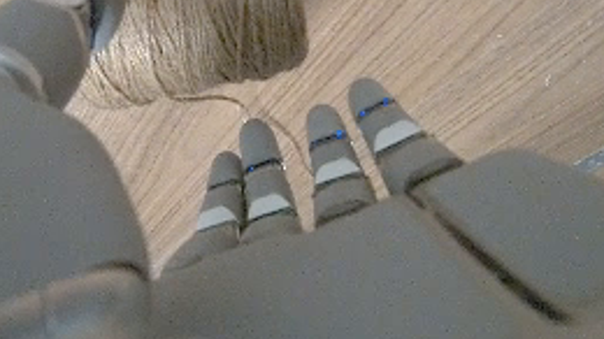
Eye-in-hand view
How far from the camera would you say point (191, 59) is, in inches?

7.9 in

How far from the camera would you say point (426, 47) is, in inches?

12.2 in

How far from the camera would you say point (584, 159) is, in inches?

16.7 in

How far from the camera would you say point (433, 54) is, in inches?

12.4 in

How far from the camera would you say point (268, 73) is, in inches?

8.5 in

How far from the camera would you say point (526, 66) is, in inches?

13.2 in

